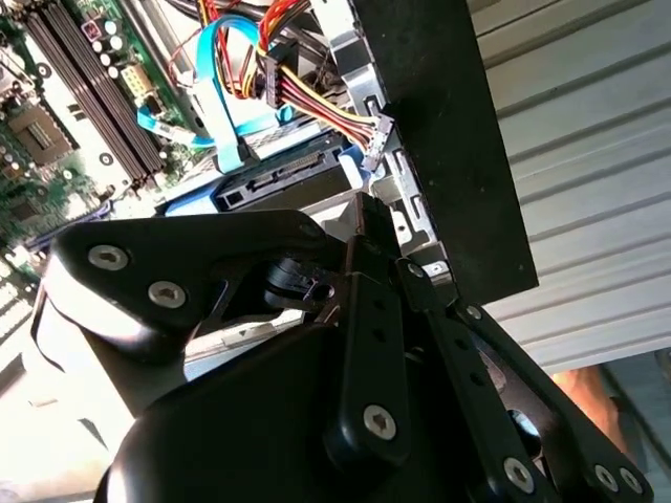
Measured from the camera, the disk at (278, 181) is 8 inches away.
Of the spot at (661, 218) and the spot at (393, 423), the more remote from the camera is the spot at (661, 218).
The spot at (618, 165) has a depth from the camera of 13 inches.
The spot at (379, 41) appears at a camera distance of 6 inches.
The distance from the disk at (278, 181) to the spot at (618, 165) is 12 inches.
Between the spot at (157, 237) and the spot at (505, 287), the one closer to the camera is the spot at (157, 237).
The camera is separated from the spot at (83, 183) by 14 inches.
